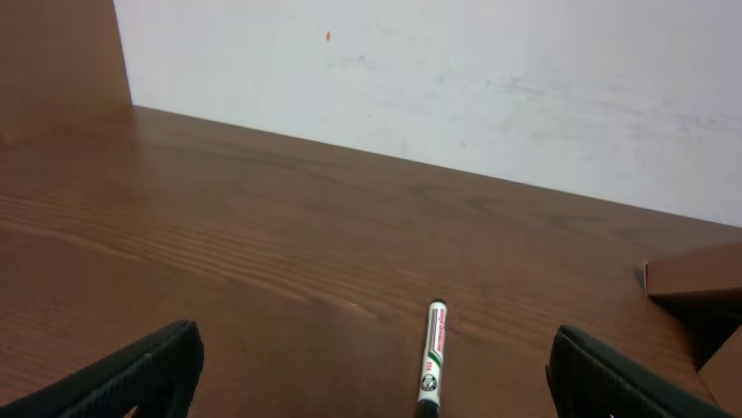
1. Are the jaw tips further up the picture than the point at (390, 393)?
Yes.
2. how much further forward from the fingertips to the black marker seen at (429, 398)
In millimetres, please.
The black marker seen at (429, 398): 99 millimetres.
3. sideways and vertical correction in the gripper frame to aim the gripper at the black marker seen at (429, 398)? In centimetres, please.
The gripper should go 3.7 centimetres right and 15.2 centimetres down.
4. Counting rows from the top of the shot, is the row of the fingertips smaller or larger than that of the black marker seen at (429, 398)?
The row number is smaller for the fingertips.
